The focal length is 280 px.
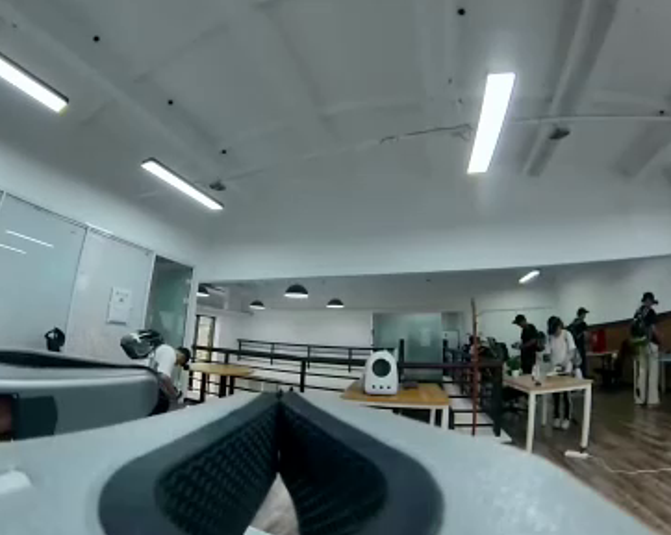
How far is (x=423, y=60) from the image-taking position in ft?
7.085

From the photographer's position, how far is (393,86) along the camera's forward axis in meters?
2.489

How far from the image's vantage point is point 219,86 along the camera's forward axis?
2.352 m

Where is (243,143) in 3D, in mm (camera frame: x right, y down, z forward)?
(-1139, -1601, 3240)

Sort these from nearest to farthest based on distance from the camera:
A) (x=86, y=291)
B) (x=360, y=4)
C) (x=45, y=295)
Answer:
(x=360, y=4)
(x=45, y=295)
(x=86, y=291)

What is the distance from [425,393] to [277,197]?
355.2 cm

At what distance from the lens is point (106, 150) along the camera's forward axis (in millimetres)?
2675

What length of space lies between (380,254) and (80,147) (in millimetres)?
4129

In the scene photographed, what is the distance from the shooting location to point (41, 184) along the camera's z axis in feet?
6.352

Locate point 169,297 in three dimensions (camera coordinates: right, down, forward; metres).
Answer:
(-2.578, 0.496, 3.883)

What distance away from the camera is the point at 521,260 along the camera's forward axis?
3.326m

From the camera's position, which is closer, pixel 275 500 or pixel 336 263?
pixel 275 500

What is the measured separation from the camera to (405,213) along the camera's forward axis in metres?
3.878

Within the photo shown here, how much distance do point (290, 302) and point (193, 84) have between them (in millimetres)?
4258

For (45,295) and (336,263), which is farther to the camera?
(336,263)

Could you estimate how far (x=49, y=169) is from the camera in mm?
2003

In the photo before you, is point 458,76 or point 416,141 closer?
point 458,76

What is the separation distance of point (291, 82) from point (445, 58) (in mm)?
1465

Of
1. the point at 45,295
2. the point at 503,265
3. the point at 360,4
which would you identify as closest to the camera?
the point at 360,4

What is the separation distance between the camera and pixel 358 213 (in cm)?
405.1

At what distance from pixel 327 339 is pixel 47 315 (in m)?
4.664

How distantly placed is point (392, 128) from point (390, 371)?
2.622 metres

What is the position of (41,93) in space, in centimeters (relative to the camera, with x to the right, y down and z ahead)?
(-209.7, -129.3, 113.6)
